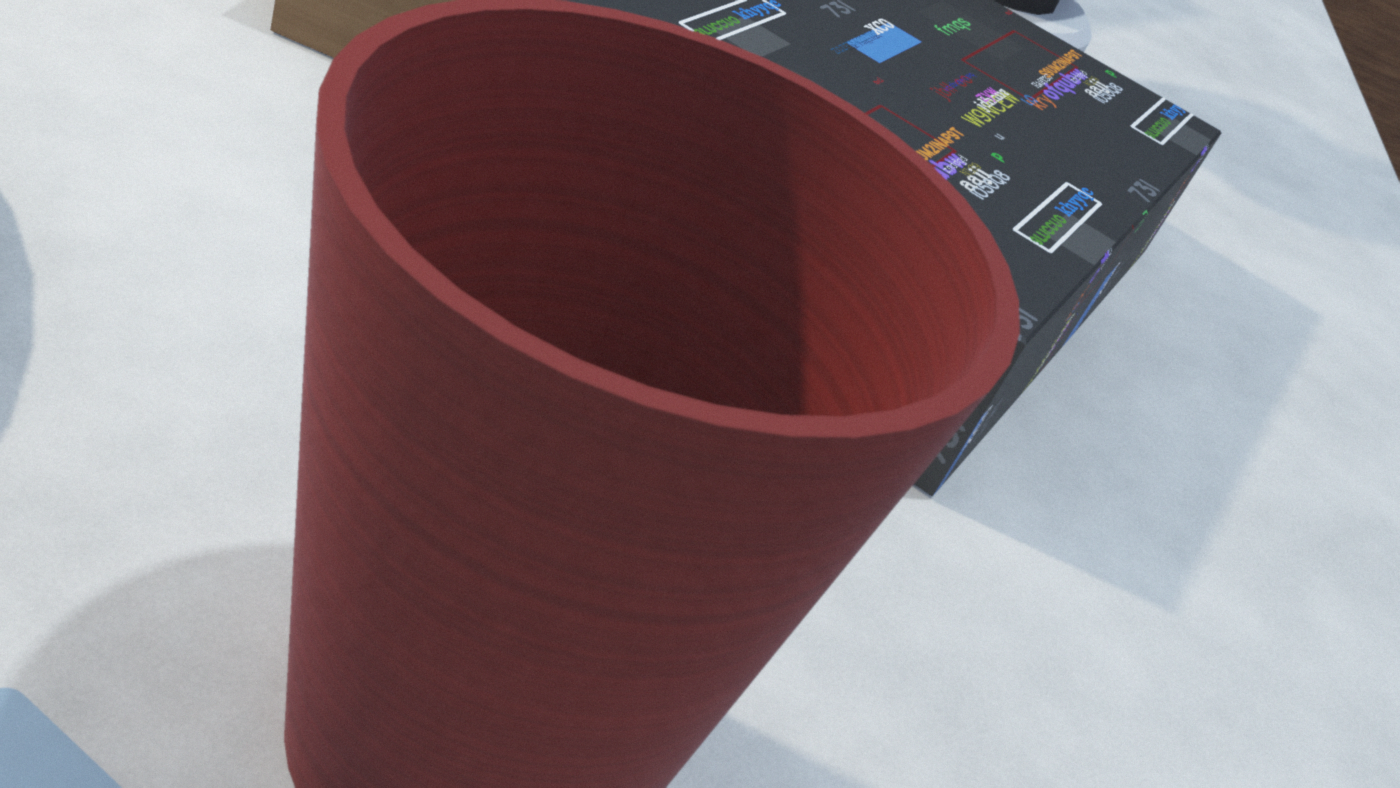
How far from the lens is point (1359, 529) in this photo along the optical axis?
0.37 meters

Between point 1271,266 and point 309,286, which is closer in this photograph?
point 309,286

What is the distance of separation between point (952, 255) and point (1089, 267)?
157mm

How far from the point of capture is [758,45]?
1.183 ft

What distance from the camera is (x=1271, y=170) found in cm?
55.7

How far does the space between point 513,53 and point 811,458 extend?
0.265ft

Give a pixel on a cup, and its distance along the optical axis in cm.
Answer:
(551, 484), 14.1 cm

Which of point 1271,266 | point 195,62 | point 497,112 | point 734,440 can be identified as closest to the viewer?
point 734,440

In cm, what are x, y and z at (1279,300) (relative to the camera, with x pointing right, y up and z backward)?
(19.3, 3.1, -46.7)

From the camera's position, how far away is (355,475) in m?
0.16

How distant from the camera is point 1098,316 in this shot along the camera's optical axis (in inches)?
16.35

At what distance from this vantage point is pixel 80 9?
0.36 metres

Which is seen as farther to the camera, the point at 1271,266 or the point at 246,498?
the point at 1271,266

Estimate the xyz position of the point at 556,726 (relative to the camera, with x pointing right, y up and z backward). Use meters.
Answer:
(-0.018, -0.041, -0.172)

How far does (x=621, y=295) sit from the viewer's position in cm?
21.7

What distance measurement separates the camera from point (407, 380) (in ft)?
0.47

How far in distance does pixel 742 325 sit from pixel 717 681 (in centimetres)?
6.1

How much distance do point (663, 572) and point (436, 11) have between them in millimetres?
78
